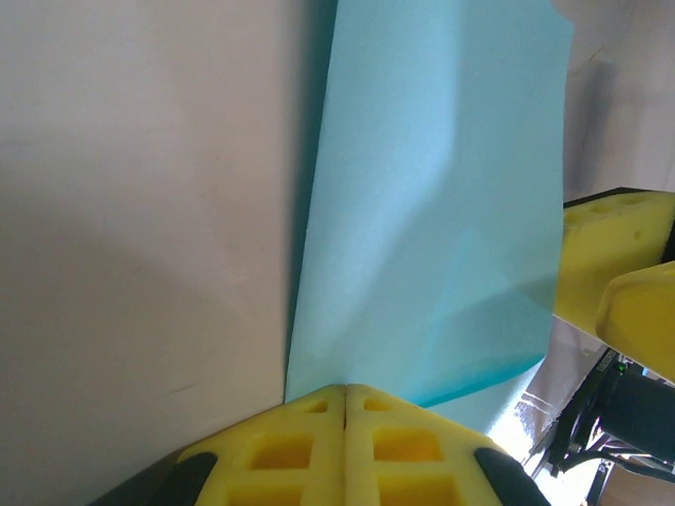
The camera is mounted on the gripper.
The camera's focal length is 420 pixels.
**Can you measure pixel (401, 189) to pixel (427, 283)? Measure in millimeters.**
28

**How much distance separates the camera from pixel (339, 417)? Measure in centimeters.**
7.5

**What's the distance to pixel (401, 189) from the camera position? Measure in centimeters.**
8.3

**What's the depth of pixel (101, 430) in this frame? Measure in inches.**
2.2

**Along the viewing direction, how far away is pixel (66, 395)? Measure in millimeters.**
52

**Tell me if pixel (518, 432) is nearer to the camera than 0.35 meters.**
Yep.

